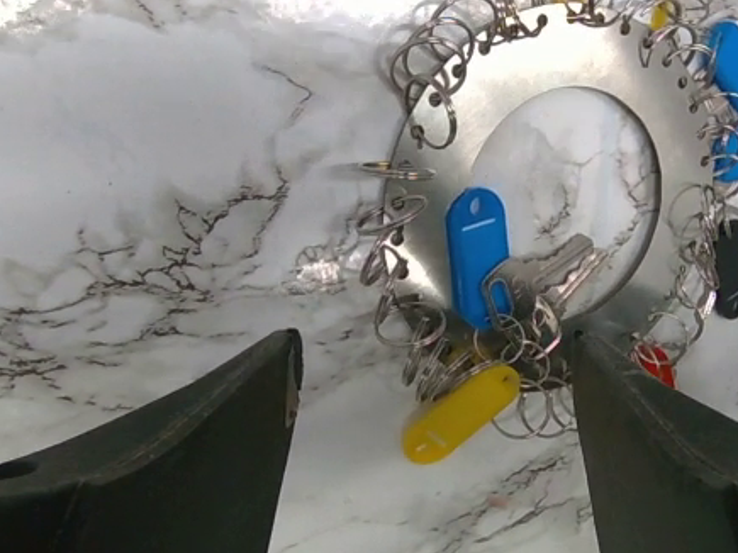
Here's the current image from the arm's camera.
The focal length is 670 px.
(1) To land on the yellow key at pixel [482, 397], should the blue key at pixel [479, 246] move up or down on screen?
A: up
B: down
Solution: B
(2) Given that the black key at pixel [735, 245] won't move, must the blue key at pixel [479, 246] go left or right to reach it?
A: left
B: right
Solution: B
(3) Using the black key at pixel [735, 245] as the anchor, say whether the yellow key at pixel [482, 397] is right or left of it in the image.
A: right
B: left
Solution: B
